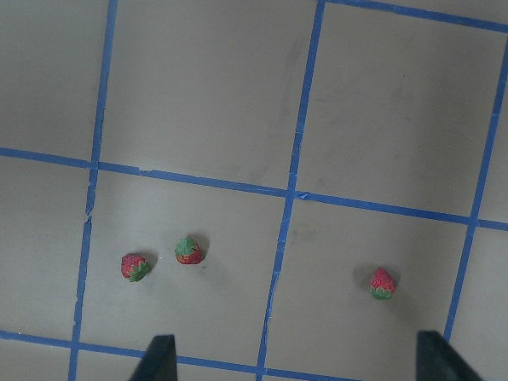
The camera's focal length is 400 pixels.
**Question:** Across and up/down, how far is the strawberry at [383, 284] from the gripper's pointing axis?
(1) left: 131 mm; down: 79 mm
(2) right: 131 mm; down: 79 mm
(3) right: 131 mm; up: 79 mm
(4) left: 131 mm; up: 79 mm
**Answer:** (2) right: 131 mm; down: 79 mm

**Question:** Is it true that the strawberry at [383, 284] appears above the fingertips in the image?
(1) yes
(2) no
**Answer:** (1) yes

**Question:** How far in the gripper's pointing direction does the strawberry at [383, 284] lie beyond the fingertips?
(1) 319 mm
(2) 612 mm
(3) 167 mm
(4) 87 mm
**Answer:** (1) 319 mm

